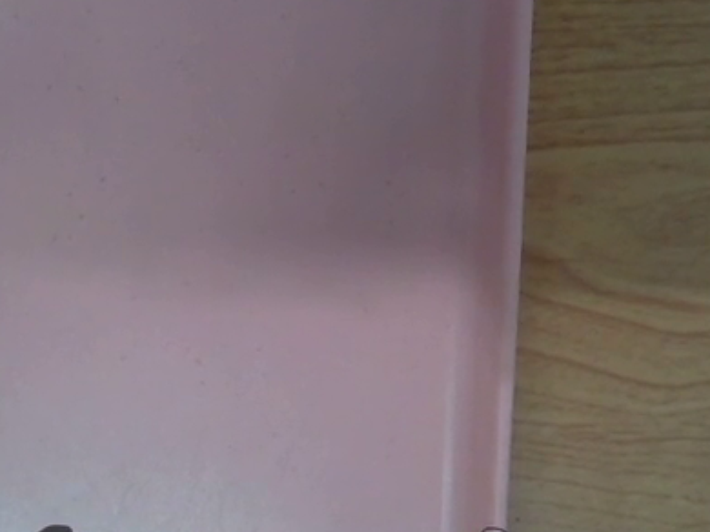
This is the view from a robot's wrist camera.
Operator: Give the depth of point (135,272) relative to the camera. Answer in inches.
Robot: 5.2 in.
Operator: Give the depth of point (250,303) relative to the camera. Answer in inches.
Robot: 5.3 in.
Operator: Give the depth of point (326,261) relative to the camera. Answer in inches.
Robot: 5.3 in.
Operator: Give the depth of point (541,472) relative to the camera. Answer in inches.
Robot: 5.7 in.
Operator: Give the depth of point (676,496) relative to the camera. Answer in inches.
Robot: 5.8 in.
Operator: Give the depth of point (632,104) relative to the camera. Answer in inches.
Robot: 5.2 in.
